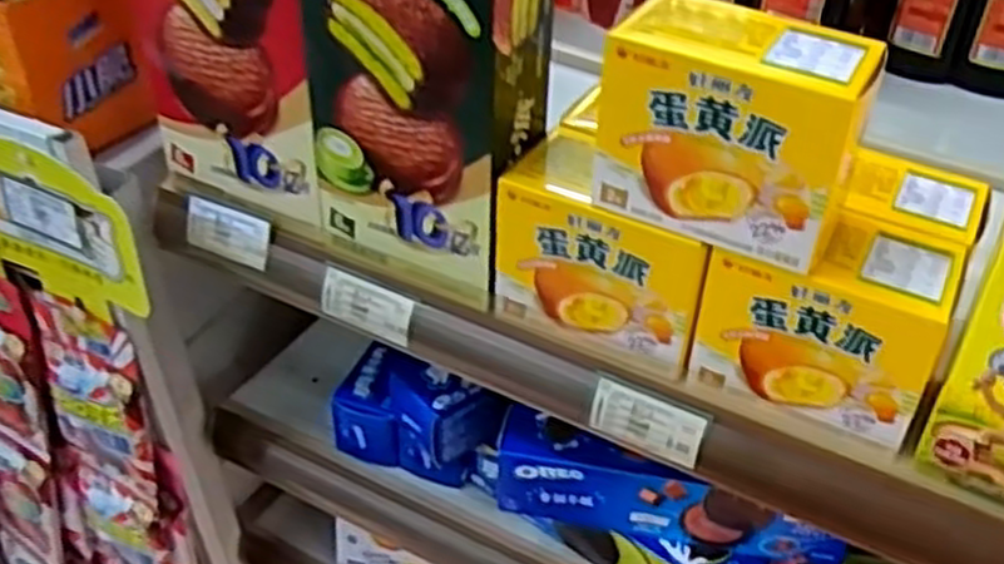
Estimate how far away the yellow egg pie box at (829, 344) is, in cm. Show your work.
Edge pixels: (707, 265), (944, 351)
Physical size ≈ 12.1 cm
Apparent size = √((944 - 707)² + (351 - 265)²) = 252 px
Focal length ≈ 950 px
Depth = focal length · physical size / apparent size = 950 · 12.1 / 252 = 45.6 cm
